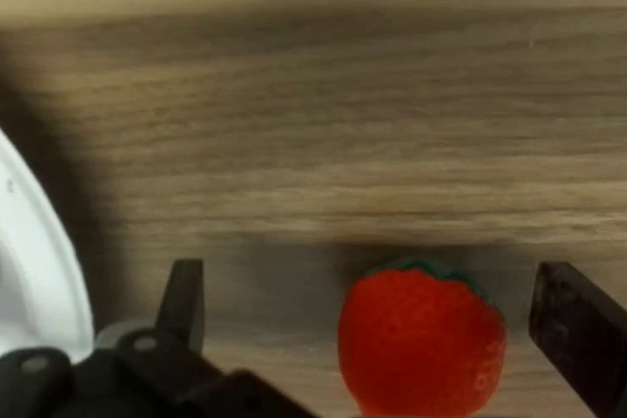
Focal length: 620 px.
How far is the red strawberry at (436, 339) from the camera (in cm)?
16.3
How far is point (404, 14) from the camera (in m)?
0.148
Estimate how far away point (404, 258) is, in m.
0.173
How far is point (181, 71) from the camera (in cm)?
15.8
